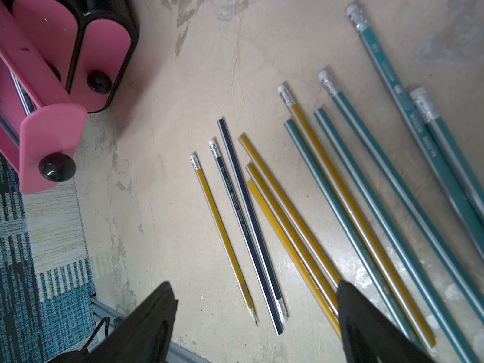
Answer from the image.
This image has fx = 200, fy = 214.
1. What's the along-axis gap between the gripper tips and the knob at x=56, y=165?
I'd say 14.1 cm.
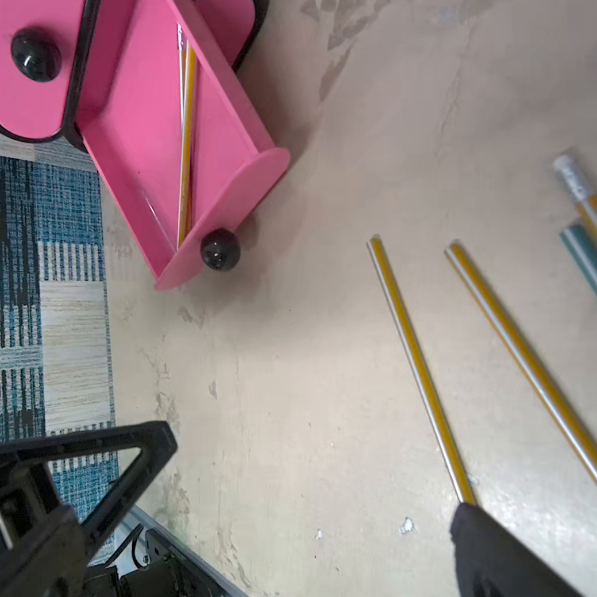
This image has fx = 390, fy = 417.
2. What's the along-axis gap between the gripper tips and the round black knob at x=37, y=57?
I'd say 24.7 cm.
